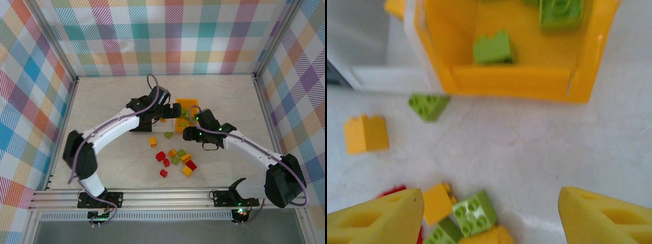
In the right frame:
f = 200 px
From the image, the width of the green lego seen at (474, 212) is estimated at 1.4 inches.
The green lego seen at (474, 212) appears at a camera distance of 7.3 inches.
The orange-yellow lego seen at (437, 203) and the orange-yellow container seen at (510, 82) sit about 5.4 inches from each other.
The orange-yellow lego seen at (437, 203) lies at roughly 7.8 inches from the camera.
